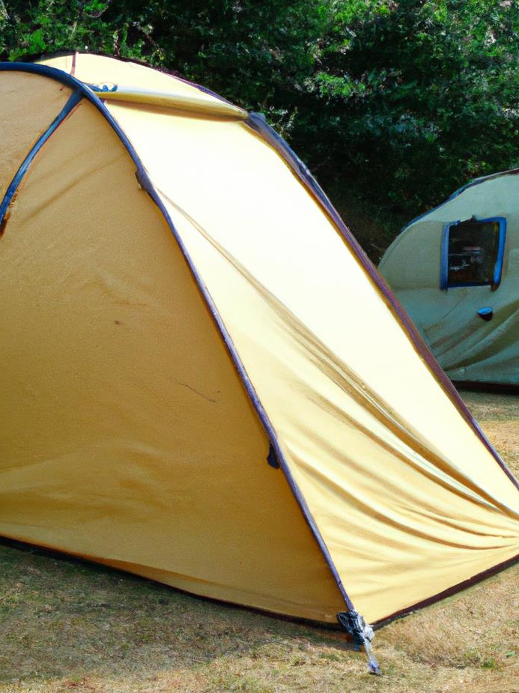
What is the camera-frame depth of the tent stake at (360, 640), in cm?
281.6
